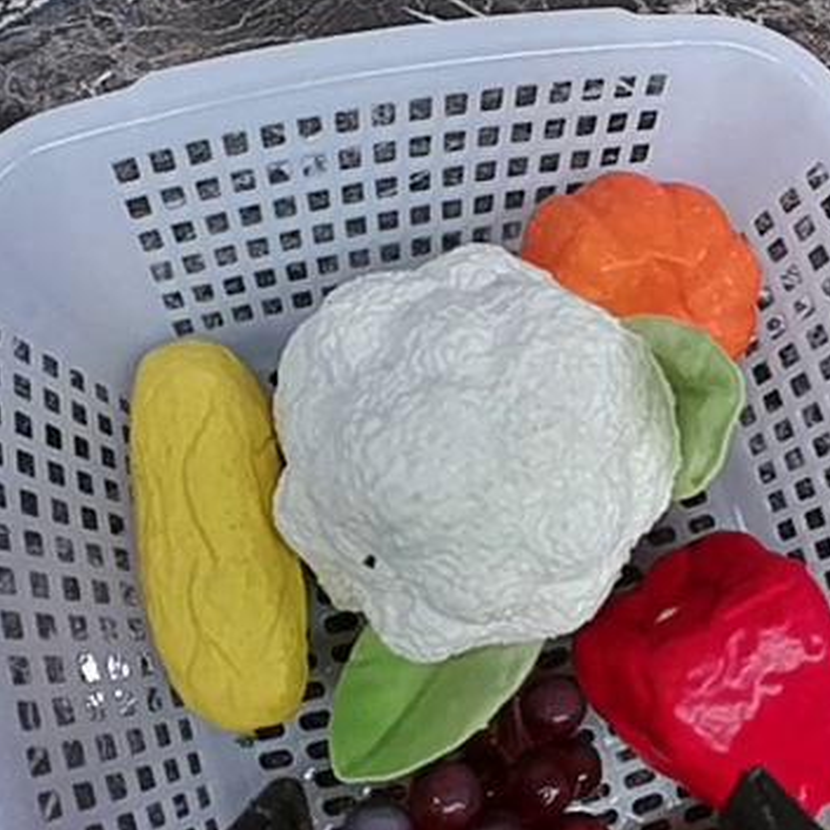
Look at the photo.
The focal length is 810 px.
If a robot sorting these two by position mixed up its rule and ordered them right-to-left instead of left-to-right, which comes first, the red pepper seen at (718, 666) or the cauliflower?
the red pepper
If the gripper must move away from the red pepper seen at (718, 666), should it shift left or right in this view?
left
